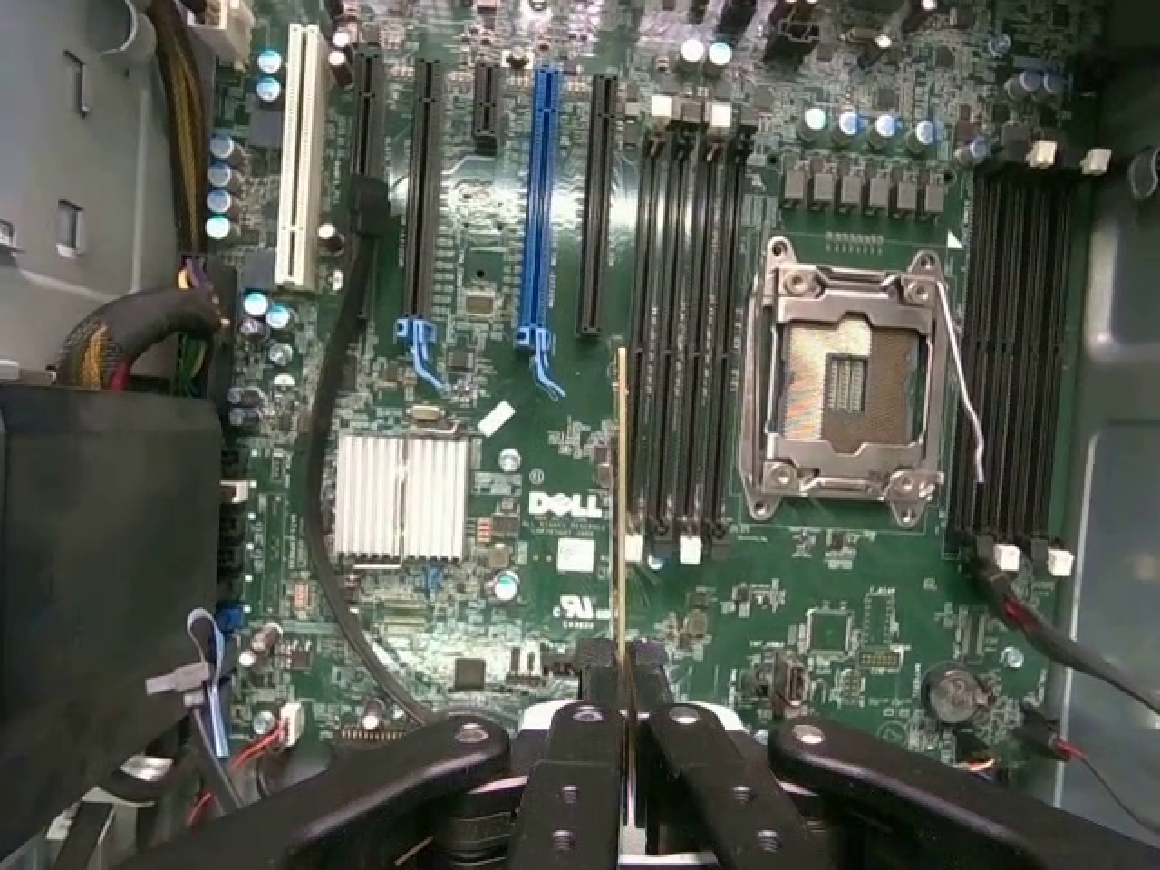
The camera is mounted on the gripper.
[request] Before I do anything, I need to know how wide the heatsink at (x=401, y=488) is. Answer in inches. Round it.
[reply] 2in
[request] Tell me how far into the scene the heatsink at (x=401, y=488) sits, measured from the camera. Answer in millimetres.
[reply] 249mm
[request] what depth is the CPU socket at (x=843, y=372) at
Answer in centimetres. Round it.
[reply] 26cm
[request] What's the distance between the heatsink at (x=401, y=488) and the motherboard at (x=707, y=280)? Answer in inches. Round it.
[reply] 5in
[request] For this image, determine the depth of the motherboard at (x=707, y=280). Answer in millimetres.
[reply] 256mm
